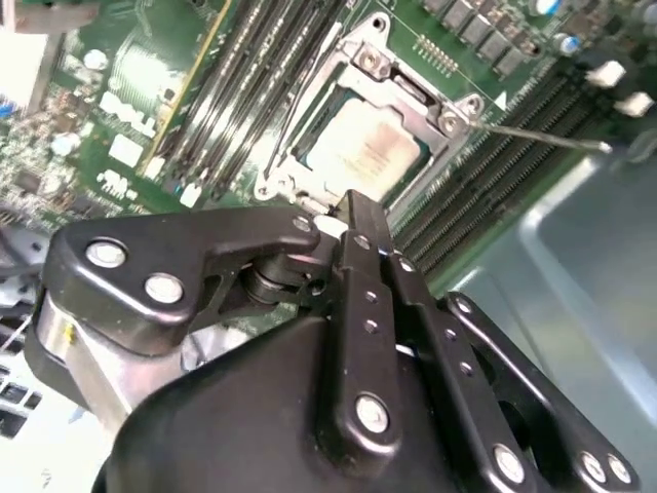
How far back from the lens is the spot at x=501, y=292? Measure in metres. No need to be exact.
Around 0.20 metres
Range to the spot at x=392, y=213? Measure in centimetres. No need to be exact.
Around 21 centimetres
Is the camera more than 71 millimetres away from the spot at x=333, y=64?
Yes
